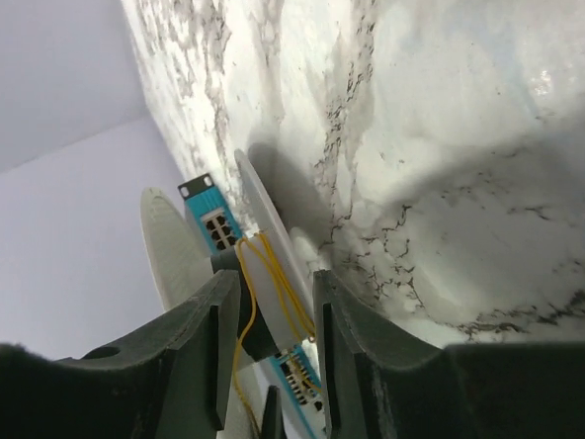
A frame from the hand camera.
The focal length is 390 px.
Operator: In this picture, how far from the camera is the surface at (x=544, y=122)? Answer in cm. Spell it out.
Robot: eight centimetres
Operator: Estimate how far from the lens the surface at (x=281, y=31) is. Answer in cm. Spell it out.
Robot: sixteen centimetres
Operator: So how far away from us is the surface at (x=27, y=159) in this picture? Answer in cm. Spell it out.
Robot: seventy-eight centimetres
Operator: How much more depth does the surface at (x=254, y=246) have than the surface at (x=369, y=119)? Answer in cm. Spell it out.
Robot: twelve centimetres
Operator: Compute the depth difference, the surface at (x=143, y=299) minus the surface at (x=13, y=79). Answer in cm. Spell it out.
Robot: twenty-six centimetres
